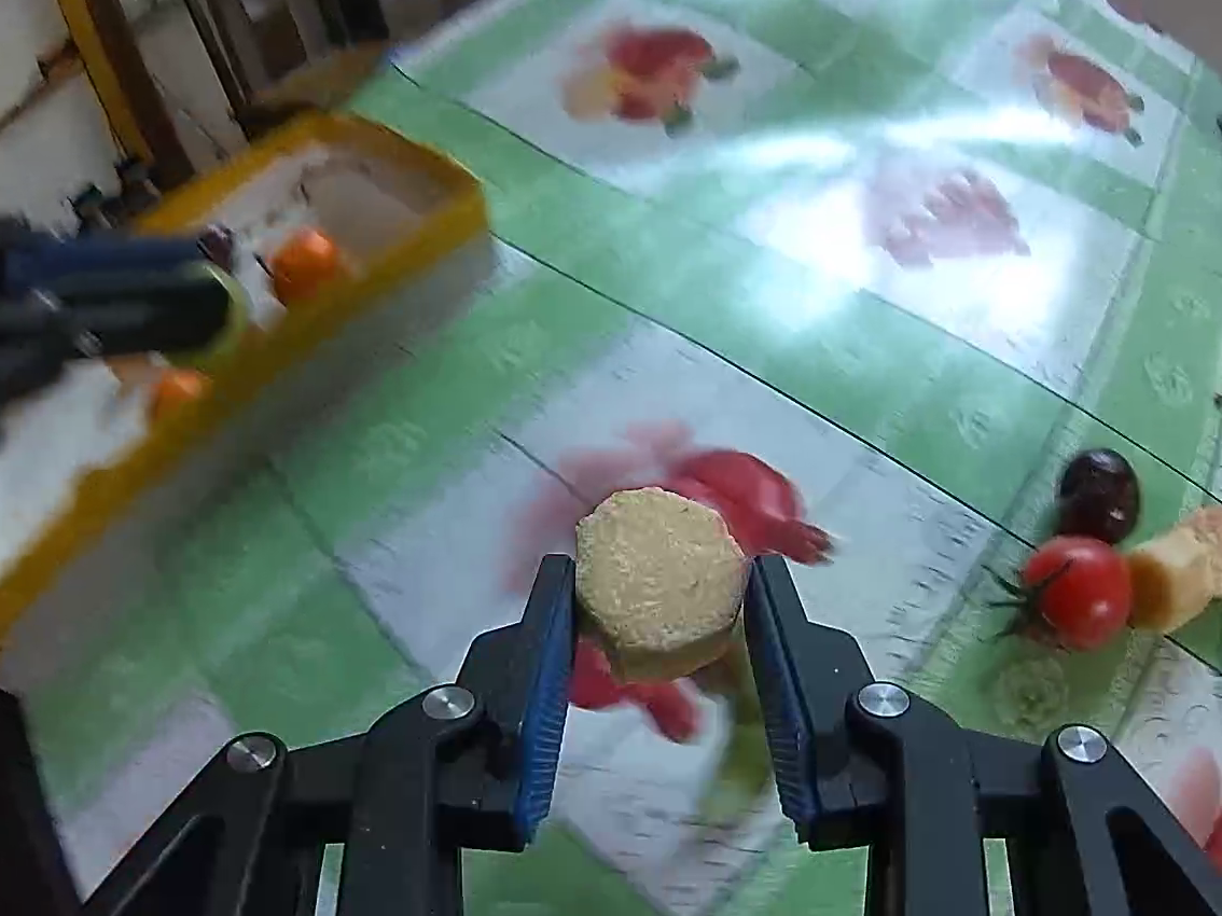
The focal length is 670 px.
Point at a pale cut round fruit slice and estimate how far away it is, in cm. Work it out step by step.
Location: (658, 558)
Opposite edges: (615, 493), (707, 663)
Size in pixels = √((707 - 615)² + (663 - 493)²) = 193 px
Actual size ≈ 3.5 cm
Distance = focal length × actual size / size in pixels = 670 × 3.5 / 193 = 12.2 cm
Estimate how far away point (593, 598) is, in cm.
10.8
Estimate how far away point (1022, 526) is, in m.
0.170
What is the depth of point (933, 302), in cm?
23.0
